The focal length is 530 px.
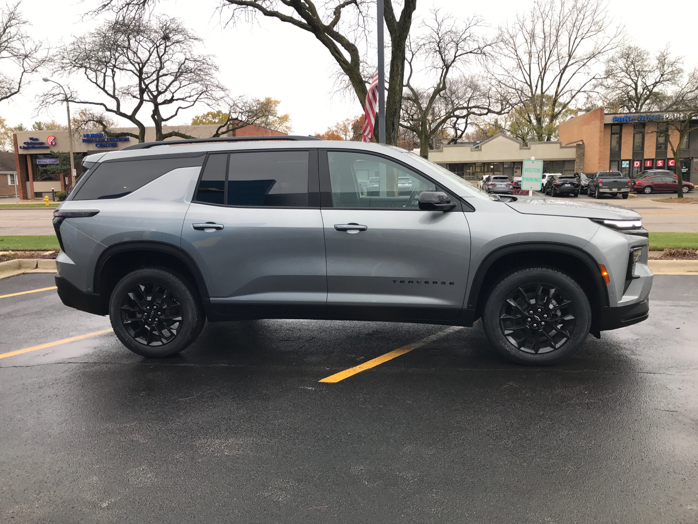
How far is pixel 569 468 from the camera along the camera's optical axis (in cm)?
293

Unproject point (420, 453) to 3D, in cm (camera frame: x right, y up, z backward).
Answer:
(42, -112, -312)

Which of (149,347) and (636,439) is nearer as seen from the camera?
(636,439)

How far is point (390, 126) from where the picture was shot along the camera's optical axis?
44.4ft

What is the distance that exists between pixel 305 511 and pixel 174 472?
0.85 m

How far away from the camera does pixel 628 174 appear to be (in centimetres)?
5078

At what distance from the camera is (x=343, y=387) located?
4.17 meters

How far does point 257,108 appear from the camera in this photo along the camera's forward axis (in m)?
34.9

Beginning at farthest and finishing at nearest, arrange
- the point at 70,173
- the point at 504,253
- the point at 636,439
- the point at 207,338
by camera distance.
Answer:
the point at 70,173
the point at 207,338
the point at 504,253
the point at 636,439

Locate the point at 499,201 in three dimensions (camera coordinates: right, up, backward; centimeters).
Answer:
(128, 51, -452)

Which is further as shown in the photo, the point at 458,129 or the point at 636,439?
the point at 458,129

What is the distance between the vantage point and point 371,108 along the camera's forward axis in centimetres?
1125

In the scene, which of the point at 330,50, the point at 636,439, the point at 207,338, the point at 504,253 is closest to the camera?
the point at 636,439

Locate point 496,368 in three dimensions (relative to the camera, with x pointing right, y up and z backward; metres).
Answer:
(1.25, -0.91, -4.55)

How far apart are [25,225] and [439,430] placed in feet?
67.7

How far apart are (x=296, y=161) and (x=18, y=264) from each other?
25.3 feet

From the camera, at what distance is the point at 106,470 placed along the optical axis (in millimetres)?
3004

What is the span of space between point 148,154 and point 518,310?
11.7 ft

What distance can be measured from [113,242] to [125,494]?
2.57 meters

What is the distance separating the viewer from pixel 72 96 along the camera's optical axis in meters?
32.0

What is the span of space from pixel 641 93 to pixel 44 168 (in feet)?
196

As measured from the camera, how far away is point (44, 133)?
52469 mm
